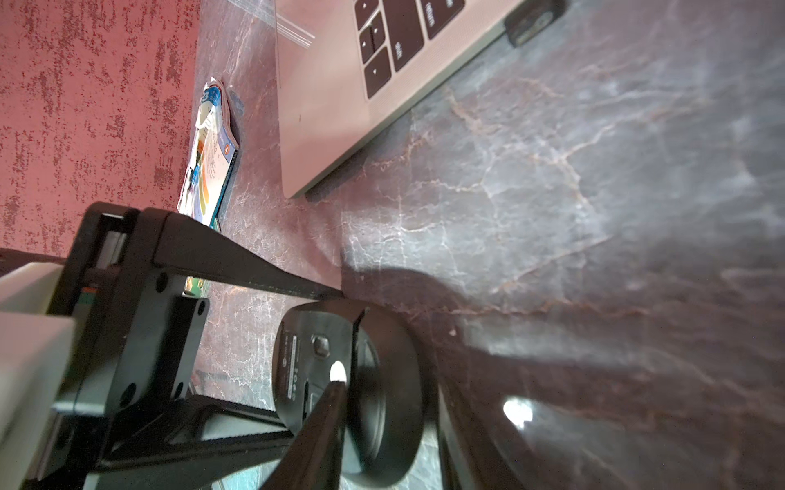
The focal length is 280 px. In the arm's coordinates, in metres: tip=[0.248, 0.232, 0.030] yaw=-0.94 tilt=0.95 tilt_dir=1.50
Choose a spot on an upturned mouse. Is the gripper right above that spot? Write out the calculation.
Upturned mouse: pixel (382, 353)
Spot straight below the gripper: (389, 396)
Offset right in the picture ≈ 0.003 m
Offset up in the picture ≈ 0.015 m
Picture right, in the arm's axes = (cos(yaw), sin(yaw)) = (cos(-0.94), sin(-0.94)) = (0.590, -0.808)
Picture up, in the arm's axes = (-sin(yaw), cos(yaw)) = (0.808, 0.590)
Move = offset right × picture right + offset up × picture up = 0.003 × (0.590, -0.808) + 0.015 × (0.808, 0.590) = (0.014, 0.006) m
Target = tip + move = (0.248, 0.232) + (0.014, 0.006) = (0.262, 0.238) m
Length of the move = √(0.014² + 0.006²) = 0.015 m
Lined up (within 0.02 m)? 0.015 < 0.02, so yes
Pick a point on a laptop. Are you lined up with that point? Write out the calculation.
Laptop: pixel (322, 106)
Spot straight below the gripper: (389, 396)
Offset right in the picture ≈ -0.067 m
Offset up in the picture ≈ 0.128 m
Picture right, in the arm's axes = (cos(yaw), sin(yaw)) = (cos(-0.94), sin(-0.94)) = (0.590, -0.808)
Picture up, in the arm's axes = (-sin(yaw), cos(yaw)) = (0.808, 0.590)
Move = offset right × picture right + offset up × picture up = -0.067 × (0.590, -0.808) + 0.128 × (0.808, 0.590) = (0.064, 0.130) m
Target = tip + move = (0.248, 0.232) + (0.064, 0.130) = (0.312, 0.362) m
Length of the move = √(0.064² + 0.130²) = 0.145 m
Lined up (within 0.02 m)? 0.145 ≥ 0.02, so no
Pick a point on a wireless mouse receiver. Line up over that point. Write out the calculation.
Wireless mouse receiver: pixel (533, 19)
Spot straight below the gripper: (389, 396)
Offset right in the picture ≈ 0.047 m
Offset up in the picture ≈ 0.110 m
Picture right, in the arm's axes = (cos(yaw), sin(yaw)) = (cos(-0.94), sin(-0.94)) = (0.590, -0.808)
Picture up, in the arm's axes = (-sin(yaw), cos(yaw)) = (0.808, 0.590)
Move = offset right × picture right + offset up × picture up = 0.047 × (0.590, -0.808) + 0.110 × (0.808, 0.590) = (0.117, 0.027) m
Target = tip + move = (0.248, 0.232) + (0.117, 0.027) = (0.365, 0.259) m
Length of the move = √(0.117² + 0.027²) = 0.120 m
Already lined up (within 0.02 m)? 0.120 ≥ 0.02, so no
